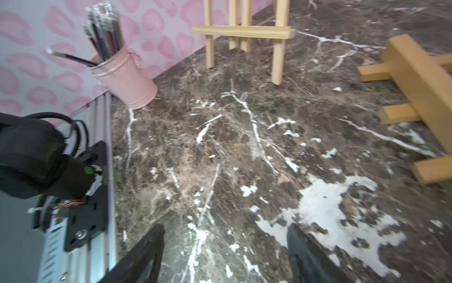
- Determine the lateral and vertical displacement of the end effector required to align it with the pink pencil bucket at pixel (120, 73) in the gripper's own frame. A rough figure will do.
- 22 cm left, 6 cm up
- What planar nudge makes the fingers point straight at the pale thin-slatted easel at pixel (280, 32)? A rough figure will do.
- 8 cm right, 12 cm up
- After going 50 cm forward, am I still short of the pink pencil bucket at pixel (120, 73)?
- No
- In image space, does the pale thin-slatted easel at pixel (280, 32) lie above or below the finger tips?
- Above
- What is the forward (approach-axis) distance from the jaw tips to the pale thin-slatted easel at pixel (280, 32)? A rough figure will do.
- Roughly 22 cm
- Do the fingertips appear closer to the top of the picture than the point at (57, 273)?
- Yes
